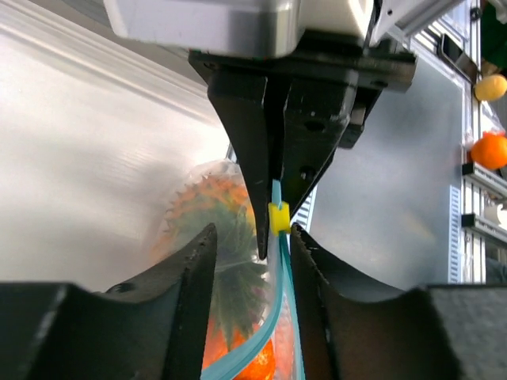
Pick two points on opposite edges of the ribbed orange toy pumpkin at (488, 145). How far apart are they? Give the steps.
Actual span ~ 8.6 cm
Endpoints: (488, 132), (488, 169)
Span in the image = 169 - 132 = 37 px
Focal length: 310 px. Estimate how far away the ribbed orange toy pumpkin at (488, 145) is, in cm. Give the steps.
Distance = focal length * actual span / span in the image = 310 * 8.6 / 37 = 72.1 cm
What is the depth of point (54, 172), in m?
0.332
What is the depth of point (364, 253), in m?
0.509
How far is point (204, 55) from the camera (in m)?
0.115
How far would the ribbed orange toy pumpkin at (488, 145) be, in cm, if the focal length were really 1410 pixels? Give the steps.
Distance = focal length * actual span / span in the image = 1410 * 8.6 / 37 = 327.7 cm
